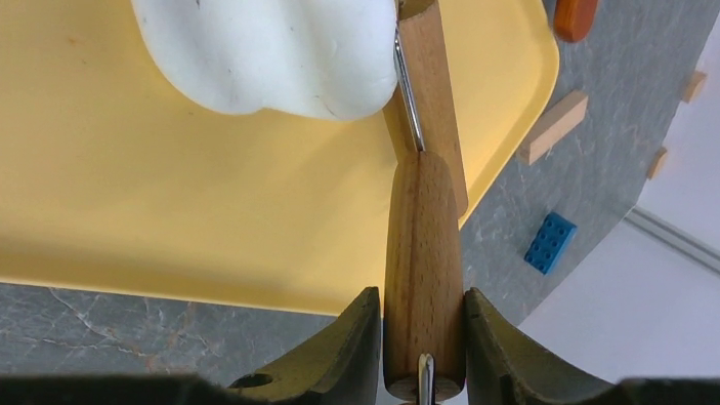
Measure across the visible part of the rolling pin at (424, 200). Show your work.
True size ~ 2.6 cm
Opposite edges: (390, 200), (460, 200)
Size in pixels = 460 - 390 = 70 px
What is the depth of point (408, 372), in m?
0.12
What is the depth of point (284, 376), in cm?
7.6
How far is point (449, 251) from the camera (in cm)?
14.6
